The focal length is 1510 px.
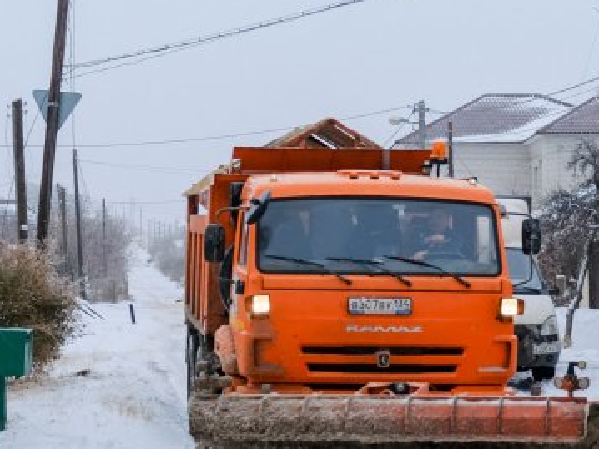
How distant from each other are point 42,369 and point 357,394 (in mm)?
11881

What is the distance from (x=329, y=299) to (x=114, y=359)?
674 inches

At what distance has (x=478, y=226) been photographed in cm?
1210

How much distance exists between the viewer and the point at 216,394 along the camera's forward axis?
1162 centimetres

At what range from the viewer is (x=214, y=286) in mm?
14471

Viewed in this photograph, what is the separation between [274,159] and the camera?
1473cm

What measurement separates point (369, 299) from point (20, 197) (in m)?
28.1

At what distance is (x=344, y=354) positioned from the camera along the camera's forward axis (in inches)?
445

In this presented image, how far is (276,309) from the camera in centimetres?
1135

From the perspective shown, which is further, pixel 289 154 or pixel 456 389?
pixel 289 154

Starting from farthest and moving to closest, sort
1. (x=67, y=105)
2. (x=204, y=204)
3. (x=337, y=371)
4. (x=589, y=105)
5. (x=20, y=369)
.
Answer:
(x=589, y=105), (x=67, y=105), (x=204, y=204), (x=20, y=369), (x=337, y=371)

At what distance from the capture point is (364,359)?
11271 millimetres

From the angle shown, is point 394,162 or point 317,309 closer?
point 317,309

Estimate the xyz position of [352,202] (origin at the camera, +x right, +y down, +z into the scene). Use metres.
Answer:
(0.43, -0.17, 12.05)

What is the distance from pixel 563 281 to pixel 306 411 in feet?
50.1

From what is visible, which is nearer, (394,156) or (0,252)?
(394,156)

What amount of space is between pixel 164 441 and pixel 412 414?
5580 mm

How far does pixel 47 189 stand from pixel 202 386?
19.6 metres

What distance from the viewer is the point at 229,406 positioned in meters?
10.3

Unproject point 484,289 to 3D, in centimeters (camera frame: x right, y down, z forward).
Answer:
(144, 50, 1160)

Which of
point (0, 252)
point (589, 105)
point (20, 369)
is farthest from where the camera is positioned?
point (589, 105)

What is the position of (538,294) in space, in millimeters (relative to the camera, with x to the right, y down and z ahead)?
(3269, 961, 20463)

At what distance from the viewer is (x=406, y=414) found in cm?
984
